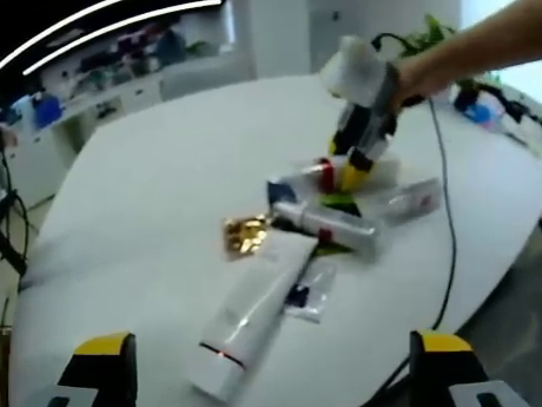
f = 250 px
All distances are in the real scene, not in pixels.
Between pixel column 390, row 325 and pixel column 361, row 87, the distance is 10 inches.
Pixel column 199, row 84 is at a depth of 45 inches.
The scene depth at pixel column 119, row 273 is 10 inches.
